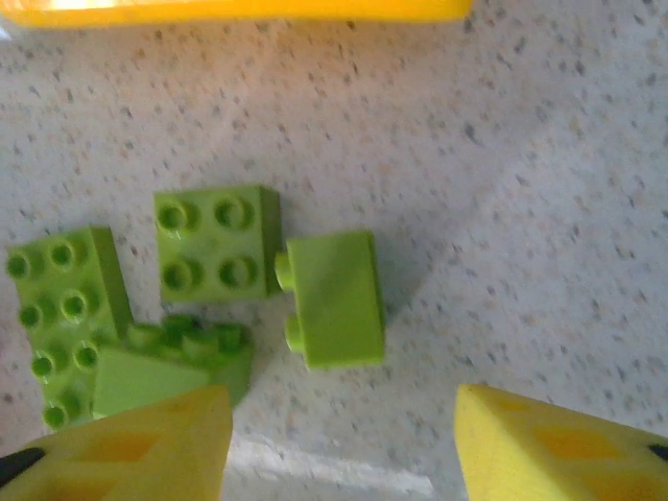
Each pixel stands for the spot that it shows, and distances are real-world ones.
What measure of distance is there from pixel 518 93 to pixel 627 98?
0.098 ft

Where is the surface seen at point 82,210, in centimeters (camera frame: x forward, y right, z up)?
(13.8, -8.6, 1.5)

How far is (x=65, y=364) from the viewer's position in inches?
5.10

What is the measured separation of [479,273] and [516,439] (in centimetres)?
6.3

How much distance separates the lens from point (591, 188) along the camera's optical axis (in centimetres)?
11.7

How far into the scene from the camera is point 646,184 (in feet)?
0.376

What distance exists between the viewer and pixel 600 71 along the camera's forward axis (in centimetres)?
11.5

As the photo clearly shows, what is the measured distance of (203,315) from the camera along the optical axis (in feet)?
0.438

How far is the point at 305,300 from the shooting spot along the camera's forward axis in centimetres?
9.7

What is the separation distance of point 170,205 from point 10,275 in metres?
0.063

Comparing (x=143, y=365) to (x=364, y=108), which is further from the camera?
(x=364, y=108)

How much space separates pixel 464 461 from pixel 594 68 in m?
0.111

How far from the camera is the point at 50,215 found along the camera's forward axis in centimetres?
14.0

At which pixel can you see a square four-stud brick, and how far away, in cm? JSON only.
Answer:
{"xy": [218, 242], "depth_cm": 11.1}

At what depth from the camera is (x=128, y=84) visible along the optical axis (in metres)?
0.134

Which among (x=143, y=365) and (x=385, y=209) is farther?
(x=385, y=209)

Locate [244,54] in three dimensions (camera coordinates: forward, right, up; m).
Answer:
(0.129, -0.029, 0.063)

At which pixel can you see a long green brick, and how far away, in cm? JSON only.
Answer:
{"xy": [63, 313], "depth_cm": 13.0}
